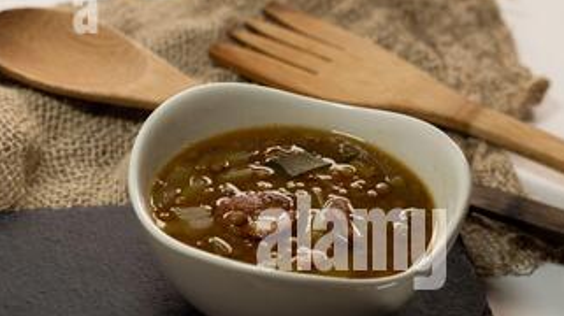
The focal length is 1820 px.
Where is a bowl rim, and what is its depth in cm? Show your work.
Location: (274, 272)
Endpoints: (130, 167), (464, 213)
Size in pixels = √((464 - 130)² + (213 - 167)²) = 337 px
True size ≈ 12.3 cm
Depth = focal length × true size / size in pixels = 1820 × 12.3 / 337 = 66.4 cm
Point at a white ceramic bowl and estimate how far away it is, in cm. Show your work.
Location: (283, 288)
Endpoints: (129, 190), (452, 236)
Size in pixels = √((452 - 129)² + (236 - 190)²) = 326 px
True size ≈ 12.1 cm
Depth = focal length × true size / size in pixels = 1820 × 12.1 / 326 = 67.6 cm
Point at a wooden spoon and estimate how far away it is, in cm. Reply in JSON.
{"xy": [157, 83], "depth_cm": 83.4}
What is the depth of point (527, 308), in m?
0.75
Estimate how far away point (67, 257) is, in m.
0.73
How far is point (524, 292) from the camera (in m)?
0.76
